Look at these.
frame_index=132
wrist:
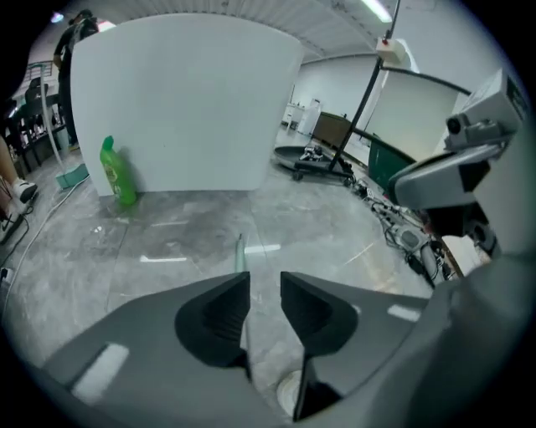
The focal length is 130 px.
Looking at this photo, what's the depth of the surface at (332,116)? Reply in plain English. The photo places the surface at (332,116) at a depth of 212.8 centimeters.
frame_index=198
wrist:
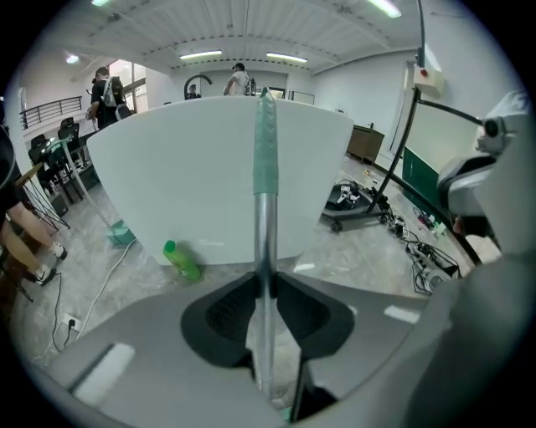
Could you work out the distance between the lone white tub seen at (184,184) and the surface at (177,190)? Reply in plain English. The surface at (177,190) lies at a distance from the lone white tub seen at (184,184) of about 2.8 centimeters.
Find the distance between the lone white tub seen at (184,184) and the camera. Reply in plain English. The lone white tub seen at (184,184) lies at roughly 25.7 centimeters from the camera.
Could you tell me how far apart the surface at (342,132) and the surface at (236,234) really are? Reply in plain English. The distance from the surface at (342,132) to the surface at (236,234) is 41.6 centimeters.
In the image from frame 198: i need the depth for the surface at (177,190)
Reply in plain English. The range from the camera to the surface at (177,190) is 26.2 centimeters.
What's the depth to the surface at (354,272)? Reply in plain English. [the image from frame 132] Relative to the camera, the surface at (354,272) sits at a depth of 35.3 centimeters.
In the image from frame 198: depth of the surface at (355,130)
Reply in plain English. The photo places the surface at (355,130) at a depth of 206.0 centimeters.
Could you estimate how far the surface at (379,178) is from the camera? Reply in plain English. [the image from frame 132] The surface at (379,178) lies at roughly 147.2 centimeters from the camera.
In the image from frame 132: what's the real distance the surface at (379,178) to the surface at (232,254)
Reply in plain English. The 3D distance between the surface at (379,178) and the surface at (232,254) comes to 220.3 centimeters.
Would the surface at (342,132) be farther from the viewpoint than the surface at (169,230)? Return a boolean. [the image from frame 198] False
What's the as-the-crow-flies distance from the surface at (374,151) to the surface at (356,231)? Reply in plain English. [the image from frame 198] Measured in 3D, the distance from the surface at (374,151) to the surface at (356,231) is 254.3 centimeters.
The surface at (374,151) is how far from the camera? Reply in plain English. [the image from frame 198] The surface at (374,151) has a depth from the camera of 199.3 centimeters.
